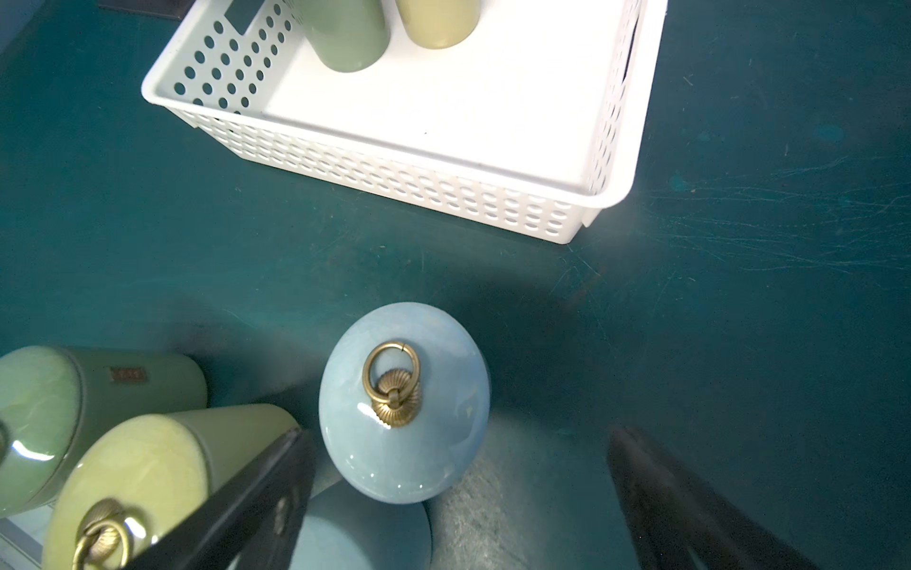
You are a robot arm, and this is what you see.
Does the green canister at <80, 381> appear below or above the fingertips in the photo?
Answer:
Above
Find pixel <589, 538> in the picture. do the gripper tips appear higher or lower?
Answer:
Higher
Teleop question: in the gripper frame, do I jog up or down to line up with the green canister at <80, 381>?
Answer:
Down
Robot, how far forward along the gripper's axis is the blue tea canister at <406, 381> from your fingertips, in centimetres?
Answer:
4.3 cm
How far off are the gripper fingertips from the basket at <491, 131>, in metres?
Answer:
0.256 m
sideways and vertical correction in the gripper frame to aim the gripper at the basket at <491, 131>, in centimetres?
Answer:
Right by 3.0 cm, up by 6.5 cm
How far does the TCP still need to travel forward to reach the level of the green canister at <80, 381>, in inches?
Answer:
2.6 in
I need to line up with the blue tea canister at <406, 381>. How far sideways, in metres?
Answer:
Left by 0.022 m
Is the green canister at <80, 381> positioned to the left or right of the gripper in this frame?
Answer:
Left
